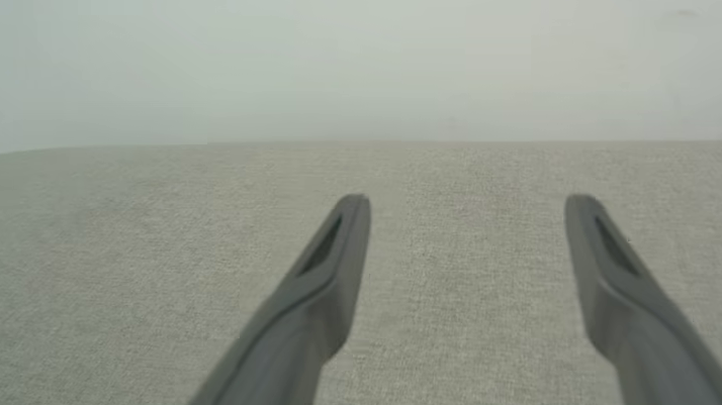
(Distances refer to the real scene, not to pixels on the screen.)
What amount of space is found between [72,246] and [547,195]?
0.367 m

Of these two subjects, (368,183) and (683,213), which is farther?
(368,183)

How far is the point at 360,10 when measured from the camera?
588mm

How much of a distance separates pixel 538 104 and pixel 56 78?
712mm

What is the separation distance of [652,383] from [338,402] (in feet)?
0.680

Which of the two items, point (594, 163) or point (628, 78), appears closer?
point (594, 163)

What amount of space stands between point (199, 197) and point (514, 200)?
0.268 meters

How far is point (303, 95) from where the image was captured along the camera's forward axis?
26.77 inches

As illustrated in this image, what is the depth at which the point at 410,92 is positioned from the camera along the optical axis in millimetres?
625

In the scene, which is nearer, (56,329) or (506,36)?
(56,329)

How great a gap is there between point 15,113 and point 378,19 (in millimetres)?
654

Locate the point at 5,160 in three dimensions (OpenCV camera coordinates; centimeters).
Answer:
(-41.9, -5.3, 66.9)

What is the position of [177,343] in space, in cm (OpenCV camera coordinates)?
(-10.2, 8.0, 30.9)

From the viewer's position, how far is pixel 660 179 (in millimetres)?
343

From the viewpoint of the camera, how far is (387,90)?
634 mm

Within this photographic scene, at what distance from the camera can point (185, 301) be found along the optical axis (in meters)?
0.339

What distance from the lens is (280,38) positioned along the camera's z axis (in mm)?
646

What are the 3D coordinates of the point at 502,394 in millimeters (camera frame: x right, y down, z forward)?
(66, 92, 230)

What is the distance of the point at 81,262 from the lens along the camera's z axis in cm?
40.3

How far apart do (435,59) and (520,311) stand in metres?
0.401

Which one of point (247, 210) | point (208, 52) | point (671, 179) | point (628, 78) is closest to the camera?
point (671, 179)

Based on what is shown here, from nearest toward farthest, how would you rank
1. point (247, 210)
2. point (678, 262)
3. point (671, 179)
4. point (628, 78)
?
point (678, 262)
point (671, 179)
point (247, 210)
point (628, 78)

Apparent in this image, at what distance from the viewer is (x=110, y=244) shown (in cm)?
41.6
